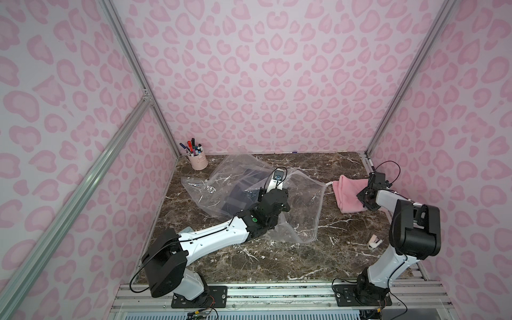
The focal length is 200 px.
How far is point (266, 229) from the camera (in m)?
0.59
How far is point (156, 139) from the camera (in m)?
1.06
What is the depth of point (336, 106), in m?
1.03
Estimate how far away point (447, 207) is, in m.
0.76
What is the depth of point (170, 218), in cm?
96.7
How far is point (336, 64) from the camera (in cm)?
88.3
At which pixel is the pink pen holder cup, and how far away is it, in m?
(200, 161), 1.104 m
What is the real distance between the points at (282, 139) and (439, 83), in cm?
72.9
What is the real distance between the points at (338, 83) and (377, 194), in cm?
55.5
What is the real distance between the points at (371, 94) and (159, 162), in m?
1.15
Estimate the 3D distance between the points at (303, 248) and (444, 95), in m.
0.82
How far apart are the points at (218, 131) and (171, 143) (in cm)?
28.7
